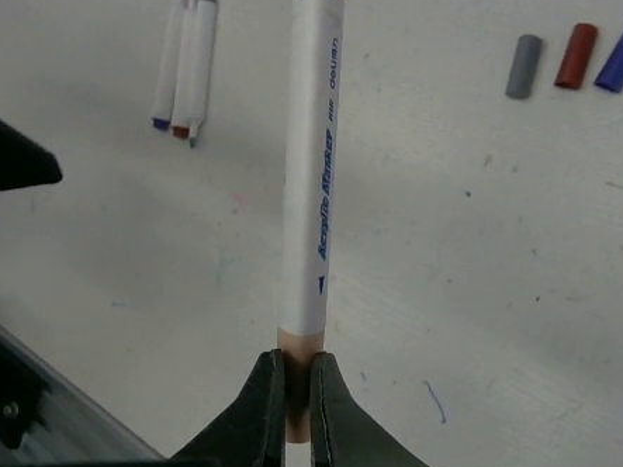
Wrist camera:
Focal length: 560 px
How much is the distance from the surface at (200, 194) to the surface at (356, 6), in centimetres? roughly 16.5 cm
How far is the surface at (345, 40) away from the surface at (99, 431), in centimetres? roughly 34.6 cm
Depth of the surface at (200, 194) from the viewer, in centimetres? roughly 39.8 cm
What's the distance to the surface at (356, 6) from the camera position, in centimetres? roughly 34.6 cm
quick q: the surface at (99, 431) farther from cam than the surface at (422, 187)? yes
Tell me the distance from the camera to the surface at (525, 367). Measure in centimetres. roughly 28.2 cm
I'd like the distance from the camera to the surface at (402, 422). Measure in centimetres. roughly 31.2 cm
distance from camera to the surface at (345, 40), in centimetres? roughly 34.9 cm
